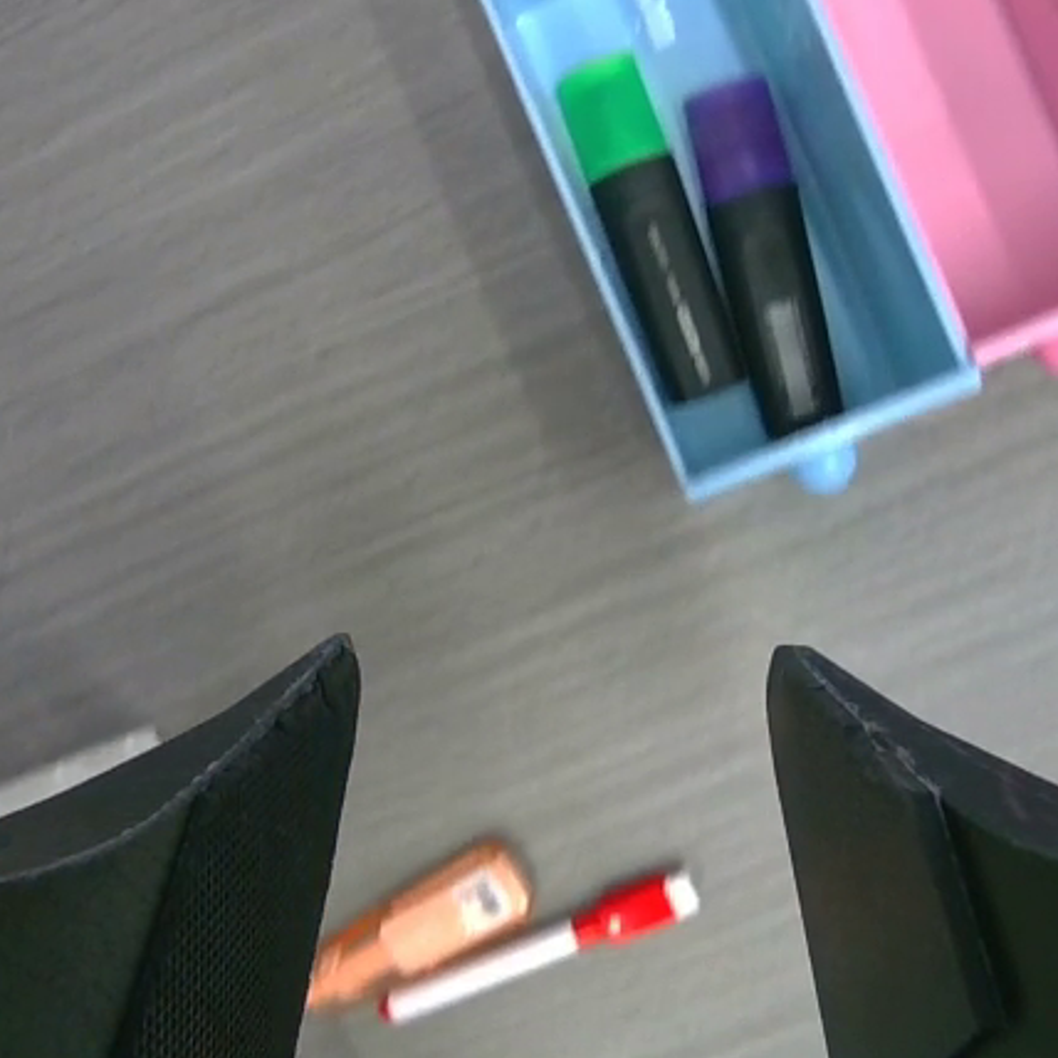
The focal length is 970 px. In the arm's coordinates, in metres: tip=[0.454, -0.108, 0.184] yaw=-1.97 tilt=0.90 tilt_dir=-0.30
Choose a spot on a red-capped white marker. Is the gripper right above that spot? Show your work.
Red-capped white marker: pixel (653, 903)
Where the gripper would land: (634, 603)
Offset right in the image ~ 0.007 m
Offset up in the image ~ -0.094 m
Image right, in the arm's axes = (cos(yaw), sin(yaw)) = (cos(-1.97), sin(-1.97)) = (-0.389, -0.921)
Image up, in the arm's axes = (-sin(yaw), cos(yaw)) = (0.921, -0.389)
Move = offset right * image right + offset up * image up = 0.007 * (-0.389, -0.921) + (-0.094) * (0.921, -0.389) = (-0.089, 0.030) m
Goal = tip + move = (0.454, -0.108) + (-0.089, 0.030) = (0.365, -0.078) m
Length of the move = sqrt((-0.089)**2 + 0.030**2) = 0.094 m
Lined up (within 0.02 m)? 0.094 >= 0.02, so no
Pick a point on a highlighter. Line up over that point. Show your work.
Highlighter: pixel (609, 114)
Where the gripper would land: (634, 603)
Offset right in the image ~ -0.005 m
Offset up in the image ~ 0.146 m
Image right, in the arm's axes = (cos(yaw), sin(yaw)) = (cos(-1.97), sin(-1.97)) = (-0.389, -0.921)
Image up, in the arm's axes = (-sin(yaw), cos(yaw)) = (0.921, -0.389)
Move = offset right * image right + offset up * image up = -0.005 * (-0.389, -0.921) + 0.146 * (0.921, -0.389) = (0.136, -0.052) m
Goal = tip + move = (0.454, -0.108) + (0.136, -0.052) = (0.590, -0.160) m
Length of the move = sqrt(0.136**2 + (-0.052)**2) = 0.146 m
Lined up before the move (within 0.02 m)? 0.146 >= 0.02, so no
